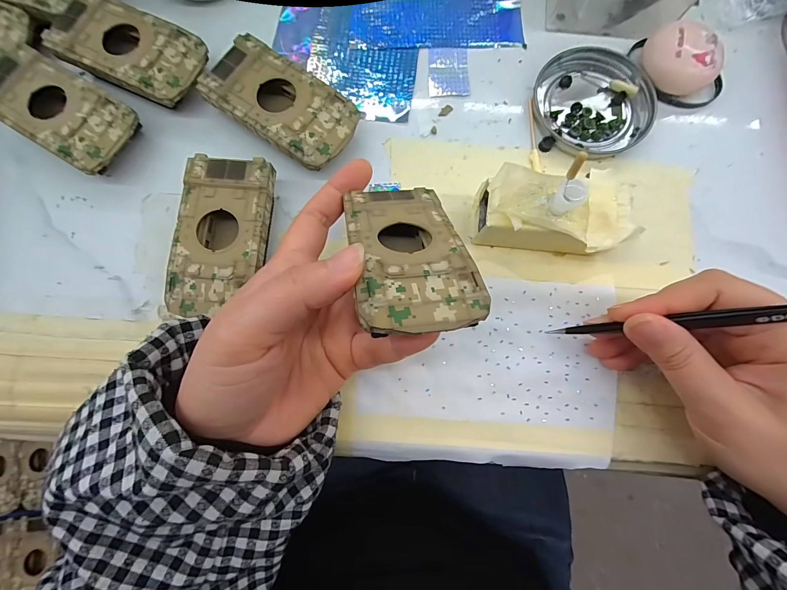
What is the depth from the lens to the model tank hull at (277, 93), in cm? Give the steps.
Edges: (218, 61), (345, 146)
Real span across the line of sight: about 10.0 cm
Span in the image = sqrt((345 - 218)^2 + (146 - 61)^2) = 153 px
Focal length: about 340 px
Distance = focal length * real span / span in the image = 340 * 10.0 / 153 = 22.2 cm
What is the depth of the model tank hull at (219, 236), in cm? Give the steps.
Edges: (232, 159), (207, 315)
Real span across the line of sight: about 9.6 cm
Span in the image = sqrt((232 - 207)^2 + (315 - 159)^2) = 158 px
Distance = focal length * real span / span in the image = 340 * 9.6 / 158 = 20.7 cm
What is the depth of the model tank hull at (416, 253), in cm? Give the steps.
Edges: (417, 187), (416, 334)
Real span across the line of sight: about 6.7 cm
Span in the image = sqrt((417 - 416)^2 + (334 - 187)^2) = 147 px
Distance = focal length * real span / span in the image = 340 * 6.7 / 147 = 15.5 cm
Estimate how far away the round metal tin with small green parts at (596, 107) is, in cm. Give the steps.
Edges: (532, 102), (657, 102)
Real span across the line of sight: about 8.5 cm
Span in the image = 657 - 532 = 125 px
Distance = focal length * real span / span in the image = 340 * 8.5 / 125 = 23.1 cm
